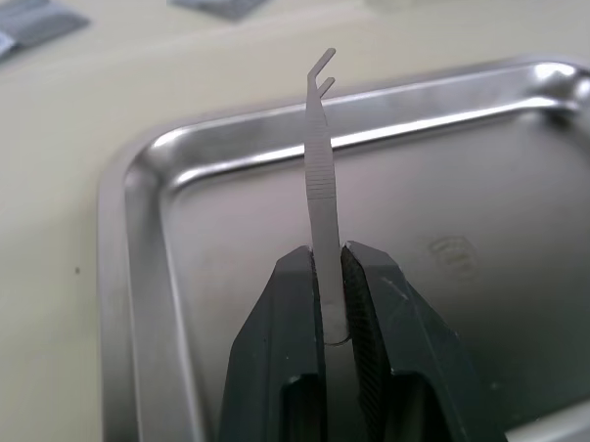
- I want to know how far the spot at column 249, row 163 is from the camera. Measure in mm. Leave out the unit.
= 210
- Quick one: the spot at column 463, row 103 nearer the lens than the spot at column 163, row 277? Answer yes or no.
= no
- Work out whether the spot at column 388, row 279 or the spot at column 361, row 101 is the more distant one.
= spot at column 361, row 101
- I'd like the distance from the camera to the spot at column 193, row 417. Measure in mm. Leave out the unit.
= 125
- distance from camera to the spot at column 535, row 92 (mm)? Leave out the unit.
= 253
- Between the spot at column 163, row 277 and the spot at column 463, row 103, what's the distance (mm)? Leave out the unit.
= 208
